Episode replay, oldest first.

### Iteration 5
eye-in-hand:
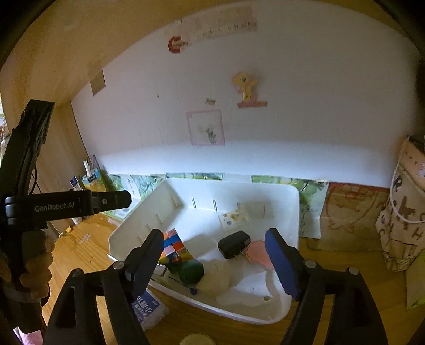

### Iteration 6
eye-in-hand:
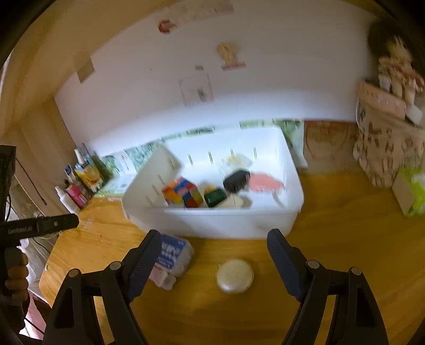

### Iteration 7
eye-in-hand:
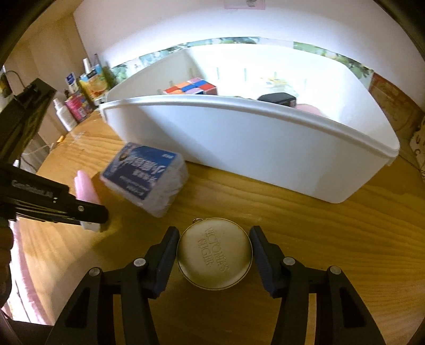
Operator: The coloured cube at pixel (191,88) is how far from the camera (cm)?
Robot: Its depth is about 17.5 cm.
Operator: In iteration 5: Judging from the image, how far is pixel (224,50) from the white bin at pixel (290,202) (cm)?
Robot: Best guess: 30.1 cm.
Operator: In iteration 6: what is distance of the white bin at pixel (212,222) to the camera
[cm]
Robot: The depth is 22.9 cm.
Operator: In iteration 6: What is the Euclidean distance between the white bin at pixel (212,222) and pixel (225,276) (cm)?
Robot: Approximately 8.0 cm.
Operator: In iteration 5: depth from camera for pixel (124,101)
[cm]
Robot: Roughly 32.1 cm.
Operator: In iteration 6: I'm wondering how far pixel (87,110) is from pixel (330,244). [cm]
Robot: That's roughly 71.8 cm.
